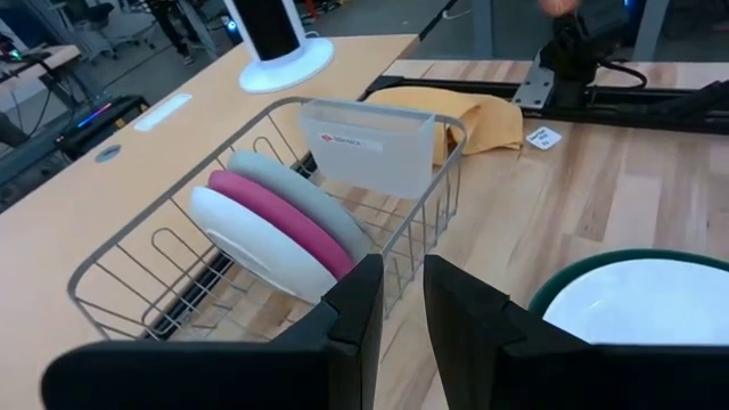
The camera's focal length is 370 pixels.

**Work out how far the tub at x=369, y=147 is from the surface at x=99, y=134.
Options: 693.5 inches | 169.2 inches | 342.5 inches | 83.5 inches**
83.5 inches

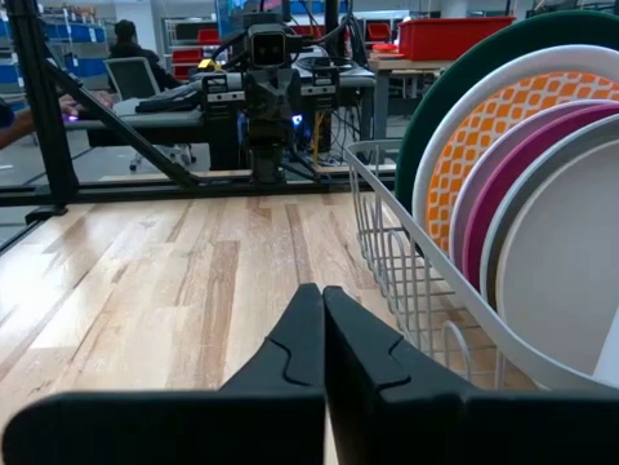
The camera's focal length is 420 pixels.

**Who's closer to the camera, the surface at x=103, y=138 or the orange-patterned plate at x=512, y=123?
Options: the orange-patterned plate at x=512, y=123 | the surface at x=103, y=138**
the orange-patterned plate at x=512, y=123

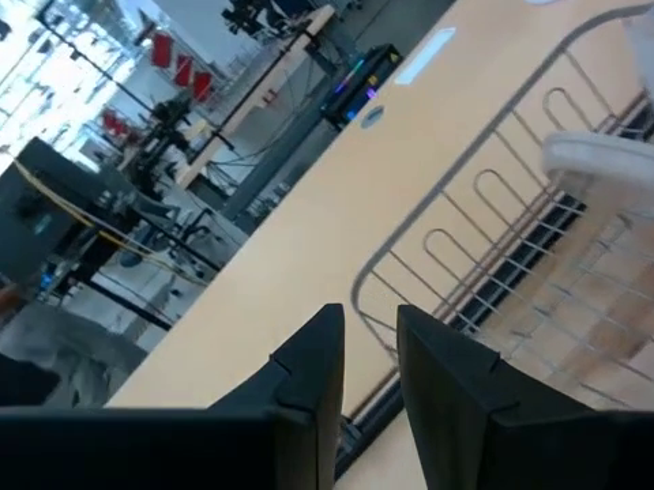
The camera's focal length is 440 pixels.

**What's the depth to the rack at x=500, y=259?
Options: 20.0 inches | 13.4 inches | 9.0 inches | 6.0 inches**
20.0 inches

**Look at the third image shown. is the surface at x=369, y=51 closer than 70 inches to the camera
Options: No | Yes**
No

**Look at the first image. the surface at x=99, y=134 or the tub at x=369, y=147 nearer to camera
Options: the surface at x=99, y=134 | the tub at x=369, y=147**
the tub at x=369, y=147

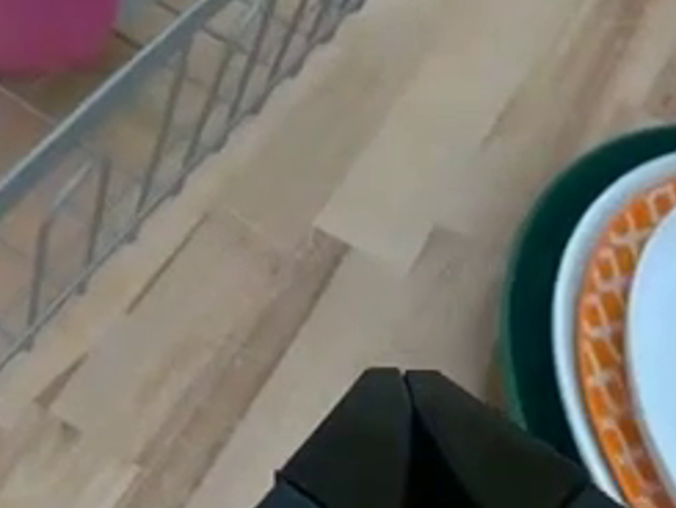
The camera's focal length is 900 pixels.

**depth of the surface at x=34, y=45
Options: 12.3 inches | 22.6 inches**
12.3 inches

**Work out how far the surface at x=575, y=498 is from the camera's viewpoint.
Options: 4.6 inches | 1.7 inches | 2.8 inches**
2.8 inches

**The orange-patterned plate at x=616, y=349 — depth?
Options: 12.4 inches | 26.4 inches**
12.4 inches

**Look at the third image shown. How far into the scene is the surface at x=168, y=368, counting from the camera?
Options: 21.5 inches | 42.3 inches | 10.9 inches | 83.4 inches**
42.3 inches

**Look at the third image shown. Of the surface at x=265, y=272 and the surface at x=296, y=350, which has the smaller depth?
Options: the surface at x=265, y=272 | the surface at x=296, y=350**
the surface at x=296, y=350

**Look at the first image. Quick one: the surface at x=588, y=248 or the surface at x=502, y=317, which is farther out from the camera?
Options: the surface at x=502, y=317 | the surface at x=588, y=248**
the surface at x=588, y=248

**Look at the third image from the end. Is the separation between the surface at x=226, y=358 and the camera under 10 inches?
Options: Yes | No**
No

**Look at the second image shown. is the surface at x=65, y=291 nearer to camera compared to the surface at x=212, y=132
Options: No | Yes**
Yes

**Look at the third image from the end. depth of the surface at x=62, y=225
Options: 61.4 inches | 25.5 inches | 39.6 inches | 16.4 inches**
25.5 inches

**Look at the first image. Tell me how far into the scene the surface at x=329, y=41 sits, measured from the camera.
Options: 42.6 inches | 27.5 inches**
42.6 inches

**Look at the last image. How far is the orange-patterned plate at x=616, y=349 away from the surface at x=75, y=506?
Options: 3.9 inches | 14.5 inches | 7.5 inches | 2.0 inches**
7.5 inches

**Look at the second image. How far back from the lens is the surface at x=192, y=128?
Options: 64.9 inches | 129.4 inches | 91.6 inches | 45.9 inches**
45.9 inches

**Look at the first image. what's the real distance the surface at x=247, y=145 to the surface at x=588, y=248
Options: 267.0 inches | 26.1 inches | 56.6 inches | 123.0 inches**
26.1 inches

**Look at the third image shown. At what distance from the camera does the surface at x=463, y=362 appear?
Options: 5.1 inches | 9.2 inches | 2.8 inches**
2.8 inches

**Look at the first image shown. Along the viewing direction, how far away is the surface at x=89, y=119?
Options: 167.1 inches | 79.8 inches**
79.8 inches

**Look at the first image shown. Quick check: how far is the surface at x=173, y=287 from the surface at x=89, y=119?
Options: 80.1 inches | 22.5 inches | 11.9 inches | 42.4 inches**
80.1 inches

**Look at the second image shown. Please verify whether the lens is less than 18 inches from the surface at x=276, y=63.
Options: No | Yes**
No

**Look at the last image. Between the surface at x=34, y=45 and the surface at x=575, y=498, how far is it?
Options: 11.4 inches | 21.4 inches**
11.4 inches

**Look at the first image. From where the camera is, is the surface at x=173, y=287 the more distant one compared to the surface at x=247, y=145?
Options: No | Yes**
No

